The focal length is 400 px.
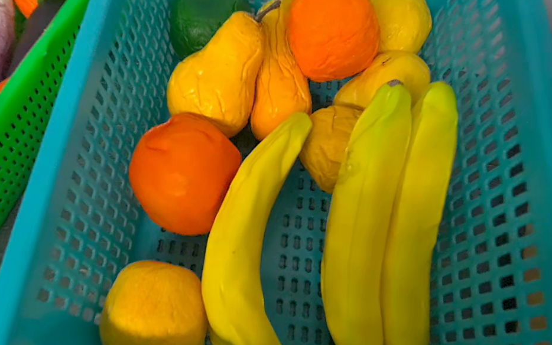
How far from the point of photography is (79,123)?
0.700ft

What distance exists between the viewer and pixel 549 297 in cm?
19.7

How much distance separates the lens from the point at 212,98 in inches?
10.93

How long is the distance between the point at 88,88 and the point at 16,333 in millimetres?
133

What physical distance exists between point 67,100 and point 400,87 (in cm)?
18.0

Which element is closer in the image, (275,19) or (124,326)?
(124,326)

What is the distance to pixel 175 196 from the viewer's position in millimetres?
233

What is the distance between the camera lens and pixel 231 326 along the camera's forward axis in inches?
8.13

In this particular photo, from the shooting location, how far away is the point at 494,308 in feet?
0.74

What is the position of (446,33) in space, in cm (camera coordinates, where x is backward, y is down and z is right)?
(-32.7, -8.9, 11.5)

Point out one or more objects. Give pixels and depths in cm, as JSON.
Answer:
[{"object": "teal basket", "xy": [544, 312], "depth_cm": 19.7}]

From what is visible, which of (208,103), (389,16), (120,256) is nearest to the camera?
(120,256)

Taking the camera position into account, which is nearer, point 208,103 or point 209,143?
point 209,143

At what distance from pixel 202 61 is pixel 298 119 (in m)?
0.08

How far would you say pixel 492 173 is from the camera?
0.813 feet

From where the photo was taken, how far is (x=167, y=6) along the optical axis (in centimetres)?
33.9

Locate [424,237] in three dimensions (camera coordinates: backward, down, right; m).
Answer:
(-0.248, 0.036, 0.081)
